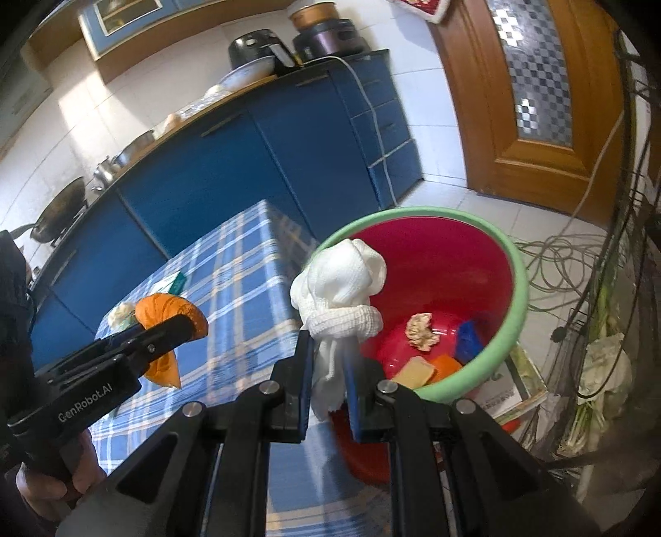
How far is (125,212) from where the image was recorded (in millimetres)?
528

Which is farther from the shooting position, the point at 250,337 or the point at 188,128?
the point at 188,128

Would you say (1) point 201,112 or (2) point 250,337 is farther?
(1) point 201,112

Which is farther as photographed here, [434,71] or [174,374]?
[434,71]

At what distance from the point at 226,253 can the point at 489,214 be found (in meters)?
1.084

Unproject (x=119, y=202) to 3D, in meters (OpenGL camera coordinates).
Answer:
(-0.577, 0.196, -0.506)

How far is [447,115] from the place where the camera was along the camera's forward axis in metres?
0.923

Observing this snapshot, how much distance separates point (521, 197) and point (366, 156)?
0.748 metres

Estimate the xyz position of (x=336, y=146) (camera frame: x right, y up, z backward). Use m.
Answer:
(0.033, 0.495, -0.900)

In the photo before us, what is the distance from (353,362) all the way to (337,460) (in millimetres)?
85

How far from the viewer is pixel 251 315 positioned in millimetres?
241

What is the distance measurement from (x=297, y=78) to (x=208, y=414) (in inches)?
37.87

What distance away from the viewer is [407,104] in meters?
1.019

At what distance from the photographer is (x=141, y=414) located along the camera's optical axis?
0.201m

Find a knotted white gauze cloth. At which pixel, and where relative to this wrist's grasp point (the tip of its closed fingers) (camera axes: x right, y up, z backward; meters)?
(343, 281), offset (0.006, 0.033, 0.020)

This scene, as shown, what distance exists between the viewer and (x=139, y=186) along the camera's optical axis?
0.530m

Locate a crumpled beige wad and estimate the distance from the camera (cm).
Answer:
[422,333], 40.4 cm

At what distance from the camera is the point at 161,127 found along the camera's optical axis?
0.835 meters

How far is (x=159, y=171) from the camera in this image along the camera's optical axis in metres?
0.555
